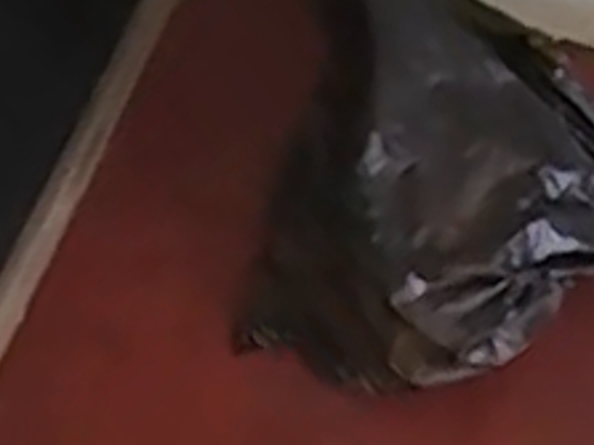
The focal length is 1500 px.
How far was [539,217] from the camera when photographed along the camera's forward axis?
1.52 meters

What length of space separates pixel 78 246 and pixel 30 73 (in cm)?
27.1

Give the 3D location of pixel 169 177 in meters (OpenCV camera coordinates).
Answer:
(-0.144, -0.051, 1.694)

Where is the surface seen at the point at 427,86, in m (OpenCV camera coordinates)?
(0.133, -0.139, 1.538)

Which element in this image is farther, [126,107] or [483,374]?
[126,107]

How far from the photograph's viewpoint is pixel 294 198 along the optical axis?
1629 millimetres

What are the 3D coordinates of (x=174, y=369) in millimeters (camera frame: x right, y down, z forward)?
(-130, 155, 1588)

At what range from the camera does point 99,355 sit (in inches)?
63.15

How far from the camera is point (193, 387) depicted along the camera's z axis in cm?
157.3

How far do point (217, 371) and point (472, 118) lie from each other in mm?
374

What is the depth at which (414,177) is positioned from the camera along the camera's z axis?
152.7 centimetres

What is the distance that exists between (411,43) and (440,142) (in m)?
0.11

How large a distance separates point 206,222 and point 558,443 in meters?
0.45

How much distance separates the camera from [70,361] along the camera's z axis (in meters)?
1.61

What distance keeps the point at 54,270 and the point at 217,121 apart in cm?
24.8

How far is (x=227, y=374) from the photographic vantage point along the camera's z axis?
61.97 inches

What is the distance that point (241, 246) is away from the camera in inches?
64.23

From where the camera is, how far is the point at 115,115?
5.768 feet

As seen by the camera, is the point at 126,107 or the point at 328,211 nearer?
the point at 328,211

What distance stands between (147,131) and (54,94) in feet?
0.56
